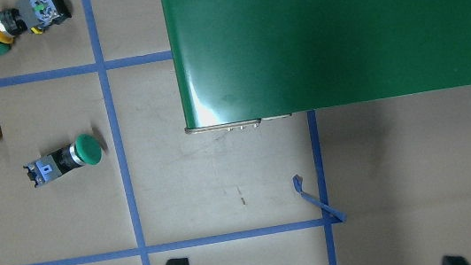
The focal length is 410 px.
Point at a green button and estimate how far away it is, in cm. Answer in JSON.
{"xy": [89, 151], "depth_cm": 47.2}
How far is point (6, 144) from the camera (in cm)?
49.8
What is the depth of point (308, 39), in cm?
41.7
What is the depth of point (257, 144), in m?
0.508
